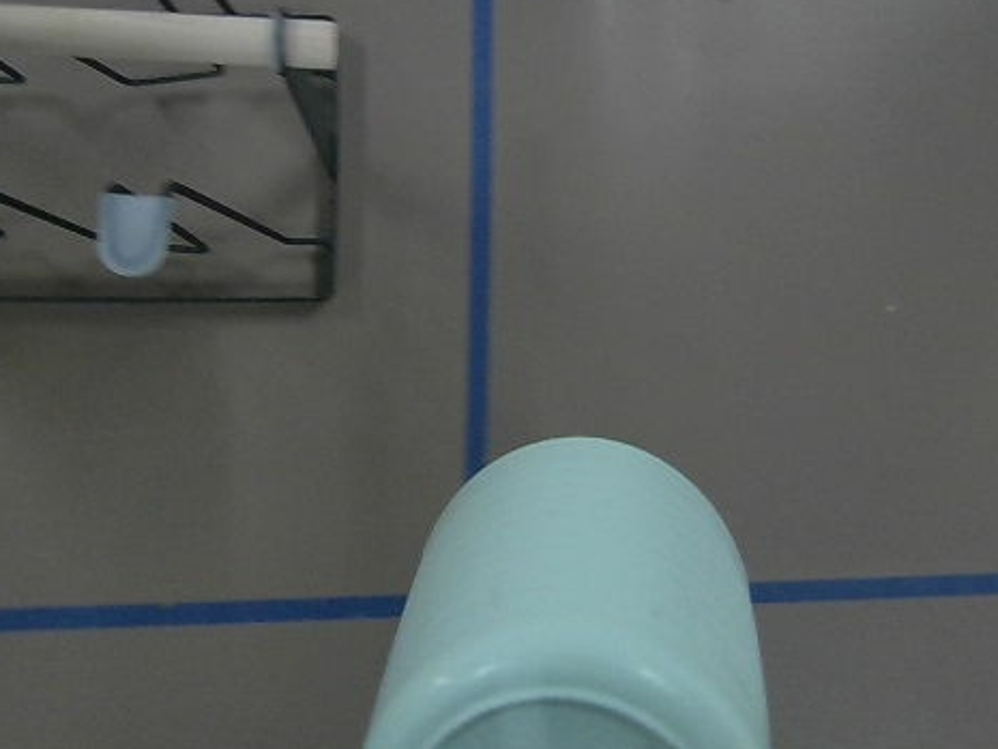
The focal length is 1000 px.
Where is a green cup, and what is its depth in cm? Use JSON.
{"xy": [574, 614], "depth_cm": 13.5}
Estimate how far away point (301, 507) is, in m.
0.45
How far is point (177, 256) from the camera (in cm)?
45.0
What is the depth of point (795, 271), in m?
0.49
